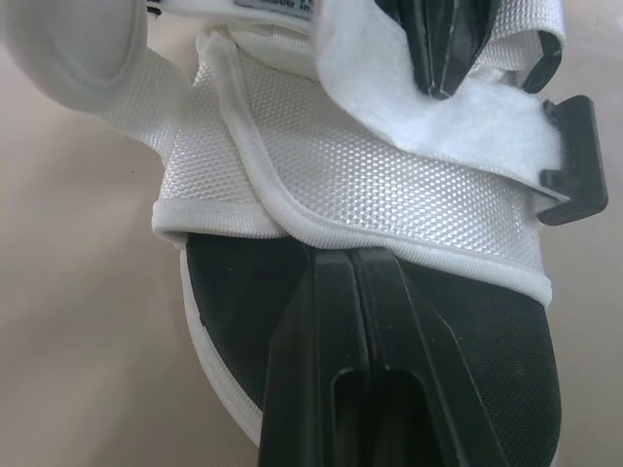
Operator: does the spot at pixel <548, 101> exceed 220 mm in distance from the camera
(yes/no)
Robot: No.
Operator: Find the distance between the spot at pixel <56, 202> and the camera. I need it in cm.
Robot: 12.0 cm.
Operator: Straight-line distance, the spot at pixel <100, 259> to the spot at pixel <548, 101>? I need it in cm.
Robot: 13.1 cm.
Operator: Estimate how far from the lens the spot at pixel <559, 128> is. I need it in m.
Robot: 0.098 m.
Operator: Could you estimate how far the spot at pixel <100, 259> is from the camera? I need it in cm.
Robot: 10.9 cm.
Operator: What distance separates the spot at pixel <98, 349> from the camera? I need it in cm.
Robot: 9.5 cm.
